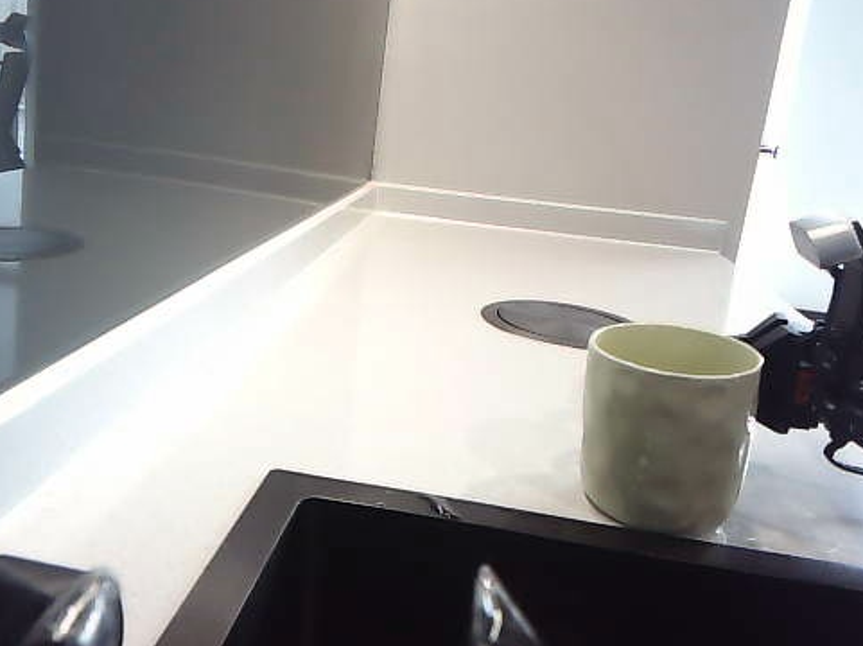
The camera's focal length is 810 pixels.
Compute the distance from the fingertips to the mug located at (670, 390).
363mm
